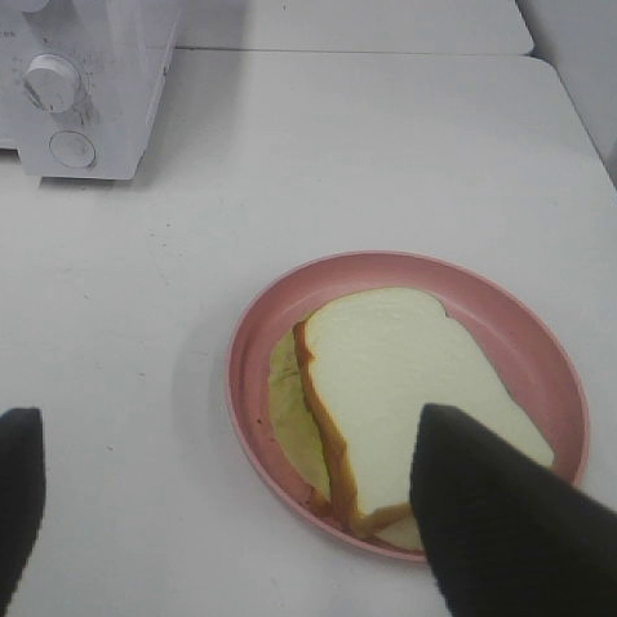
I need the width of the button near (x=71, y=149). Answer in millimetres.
36 millimetres
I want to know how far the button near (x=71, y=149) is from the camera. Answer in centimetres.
51.3 centimetres
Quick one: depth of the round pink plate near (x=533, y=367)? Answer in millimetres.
410 millimetres
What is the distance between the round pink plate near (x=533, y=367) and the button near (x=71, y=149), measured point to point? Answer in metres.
0.370 metres
